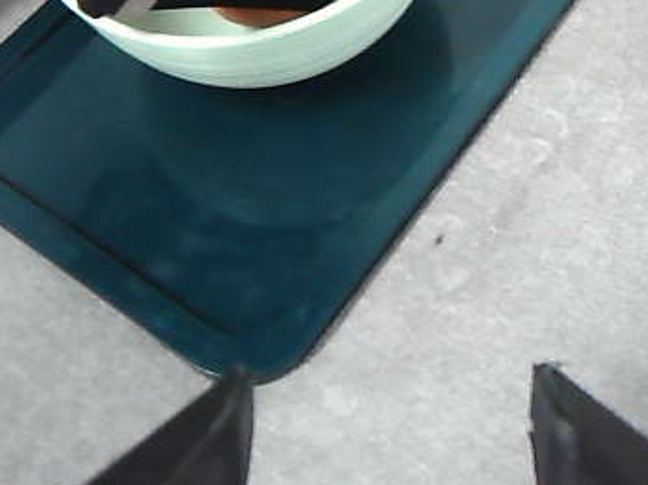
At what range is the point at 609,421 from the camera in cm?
10.5

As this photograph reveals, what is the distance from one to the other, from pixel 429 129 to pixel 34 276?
137 mm

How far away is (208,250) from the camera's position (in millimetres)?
276

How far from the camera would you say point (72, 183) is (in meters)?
0.293

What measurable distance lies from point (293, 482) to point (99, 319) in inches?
3.18

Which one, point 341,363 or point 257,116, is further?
point 257,116

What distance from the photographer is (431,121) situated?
11.18 inches

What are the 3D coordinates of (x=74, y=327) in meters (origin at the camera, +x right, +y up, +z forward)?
(-0.077, -0.026, 0.276)

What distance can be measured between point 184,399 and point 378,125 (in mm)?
108

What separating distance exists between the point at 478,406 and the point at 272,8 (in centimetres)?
13.8

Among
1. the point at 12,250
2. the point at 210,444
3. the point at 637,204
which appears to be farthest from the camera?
the point at 12,250

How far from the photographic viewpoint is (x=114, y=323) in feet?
0.901

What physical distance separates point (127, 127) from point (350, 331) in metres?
0.108

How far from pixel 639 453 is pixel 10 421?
21.6 cm

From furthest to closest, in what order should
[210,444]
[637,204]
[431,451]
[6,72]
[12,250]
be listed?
1. [6,72]
2. [12,250]
3. [637,204]
4. [431,451]
5. [210,444]

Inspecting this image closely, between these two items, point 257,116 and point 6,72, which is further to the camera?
point 6,72

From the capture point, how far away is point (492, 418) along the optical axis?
24.7cm

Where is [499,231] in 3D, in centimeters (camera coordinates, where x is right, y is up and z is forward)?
(5.6, 0.4, 26.9)

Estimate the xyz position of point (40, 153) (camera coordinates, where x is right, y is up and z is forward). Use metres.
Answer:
(-0.096, 0.031, 0.300)

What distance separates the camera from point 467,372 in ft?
0.830

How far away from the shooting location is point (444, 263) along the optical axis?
10.52 inches

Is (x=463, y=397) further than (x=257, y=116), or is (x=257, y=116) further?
(x=257, y=116)

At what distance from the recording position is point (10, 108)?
1.014ft
